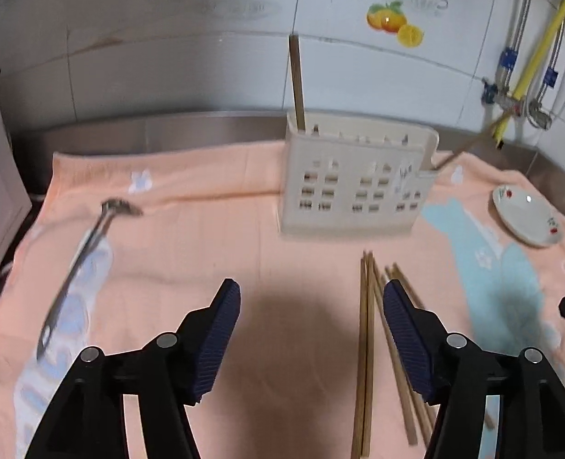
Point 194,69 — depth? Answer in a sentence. The distance from the camera to point 194,69 comes out to 12.8 inches.
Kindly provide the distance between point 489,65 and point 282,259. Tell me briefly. The Euclidean distance from point 489,65 to point 282,259 measures 19.4 inches.
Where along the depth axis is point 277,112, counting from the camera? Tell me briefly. By my estimate, point 277,112 is 14.4 inches from the camera.
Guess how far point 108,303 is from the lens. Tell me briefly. The distance from the camera to point 108,303 is 9.6 inches.
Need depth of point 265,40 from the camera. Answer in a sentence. Seen from the camera, point 265,40 lies at a depth of 12.2 inches.
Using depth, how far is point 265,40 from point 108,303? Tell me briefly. Point 265,40 and point 108,303 are 14.3 inches apart.
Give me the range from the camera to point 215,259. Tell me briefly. The depth of point 215,259 is 12.5 inches.
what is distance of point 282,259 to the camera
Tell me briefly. Point 282,259 appears at a camera distance of 13.0 inches.
